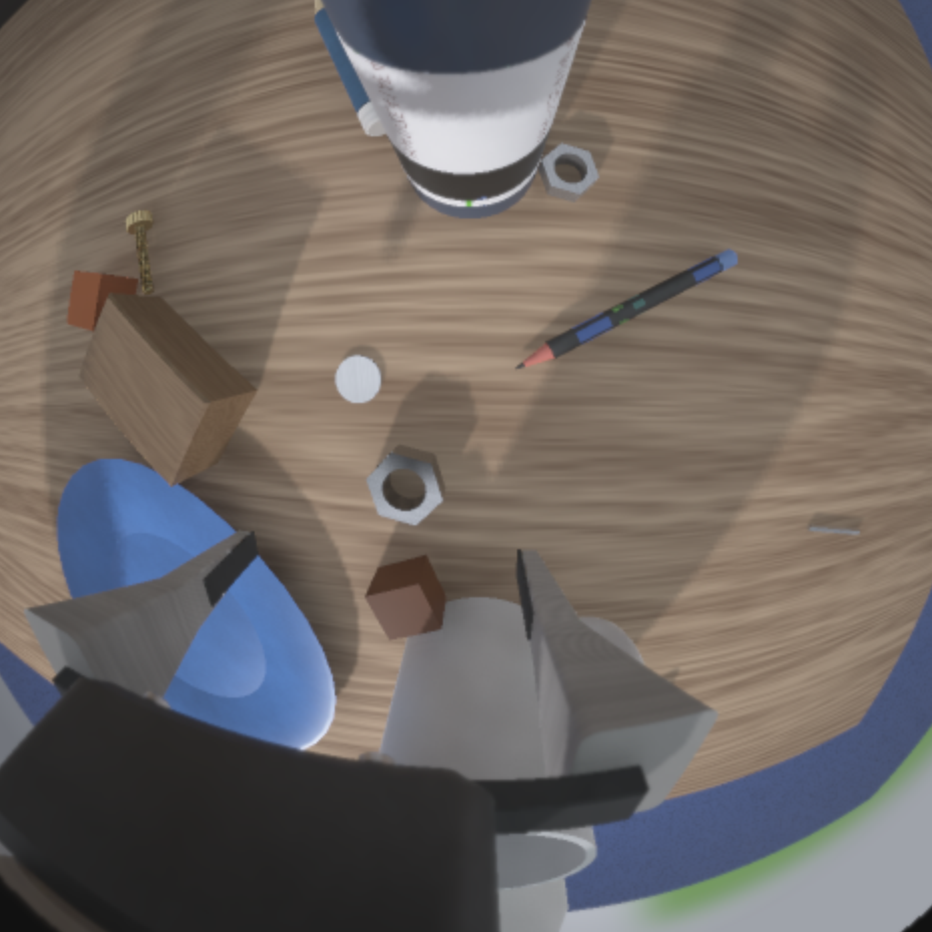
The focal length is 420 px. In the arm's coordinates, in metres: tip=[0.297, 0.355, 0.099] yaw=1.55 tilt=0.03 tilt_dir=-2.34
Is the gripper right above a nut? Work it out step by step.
Nut: pixel (397, 502)
Spot straight below the gripper: (397, 515)
Gap right in the image ≈ -0.001 m
Gap up in the image ≈ 0.003 m
Image right, in the arm's axes = (cos(yaw), sin(yaw)) = (cos(1.55), sin(1.55)) = (0.021, 1.000)
Image up, in the arm's axes = (-sin(yaw), cos(yaw)) = (-1.000, 0.021)
Move = gap right × image right + gap up × image up = -0.001 × (0.021, 1.000) + 0.003 × (-1.000, 0.021) = (-0.003, -0.001) m
New position = tip + move = (0.297, 0.355) + (-0.003, -0.001) = (0.294, 0.354) m
Distance to move = √((-0.003)² + (-0.001)²) = 0.003 m
Lined up (within 0.02 m)? 0.003 < 0.02, so yes
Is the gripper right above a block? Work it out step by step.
Block: pixel (163, 385)
Spot straight below the gripper: (397, 515)
Gap right in the image ≈ -0.085 m
Gap up in the image ≈ 0.051 m
Image right, in the arm's axes = (cos(yaw), sin(yaw)) = (cos(1.55), sin(1.55)) = (0.021, 1.000)
Image up, in the arm's axes = (-sin(yaw), cos(yaw)) = (-1.000, 0.021)
Move = gap right × image right + gap up × image up = -0.085 × (0.021, 1.000) + 0.051 × (-1.000, 0.021) = (-0.053, -0.084) m
New position = tip + move = (0.297, 0.355) + (-0.053, -0.084) = (0.244, 0.271) m
Distance to move = √((-0.053)² + (-0.084)²) = 0.099 m
Lined up (within 0.02 m)? 0.099 ≥ 0.02, so no
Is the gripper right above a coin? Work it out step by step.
Coin: pixel (357, 379)
Spot straight below the gripper: (397, 515)
Gap right in the image ≈ -0.017 m
Gap up in the image ≈ 0.051 m
Image right, in the arm's axes = (cos(yaw), sin(yaw)) = (cos(1.55), sin(1.55)) = (0.021, 1.000)
Image up, in the arm's axes = (-sin(yaw), cos(yaw)) = (-1.000, 0.021)
Move = gap right × image right + gap up × image up = -0.017 × (0.021, 1.000) + 0.051 × (-1.000, 0.021) = (-0.051, -0.016) m
New position = tip + move = (0.297, 0.355) + (-0.051, -0.016) = (0.246, 0.339) m
Distance to move = √((-0.051)² + (-0.016)²) = 0.053 m
Lined up (within 0.02 m)? 0.053 ≥ 0.02, so no
